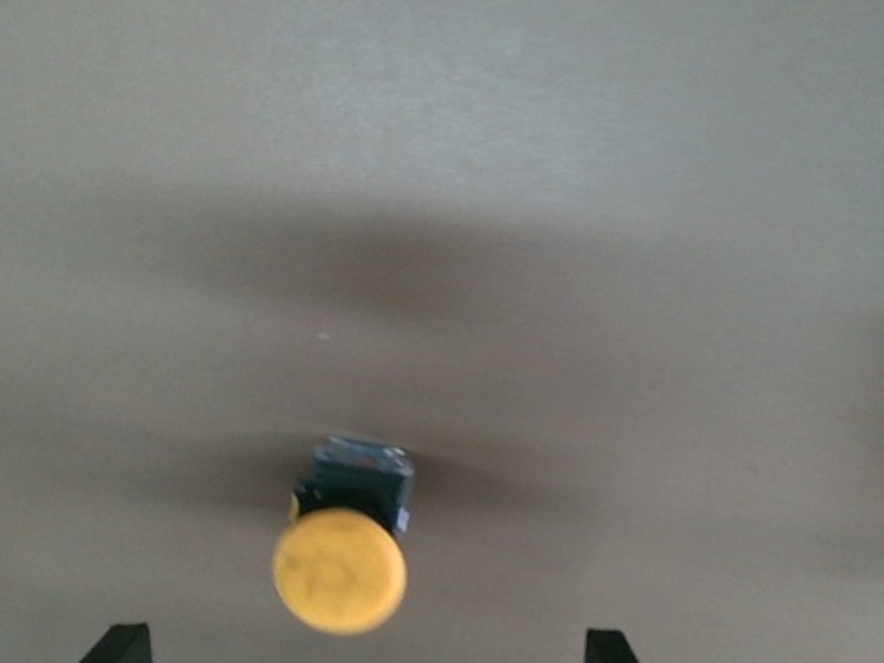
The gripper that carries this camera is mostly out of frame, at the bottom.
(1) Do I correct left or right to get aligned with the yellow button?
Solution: Left.
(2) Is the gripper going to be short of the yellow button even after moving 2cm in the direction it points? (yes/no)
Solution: Yes.
